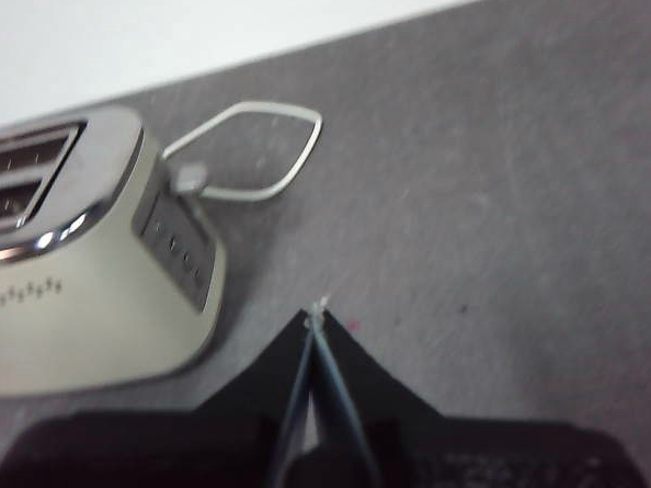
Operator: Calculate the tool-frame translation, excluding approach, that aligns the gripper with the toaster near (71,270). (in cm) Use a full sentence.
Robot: The sideways and vertical offset from the gripper's axis to the toaster near (71,270) is 14.9 cm to the left and 6.1 cm down.
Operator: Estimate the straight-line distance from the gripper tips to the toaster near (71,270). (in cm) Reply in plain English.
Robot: Straight-line range from the fingertips to the toaster near (71,270): 22.1 cm.
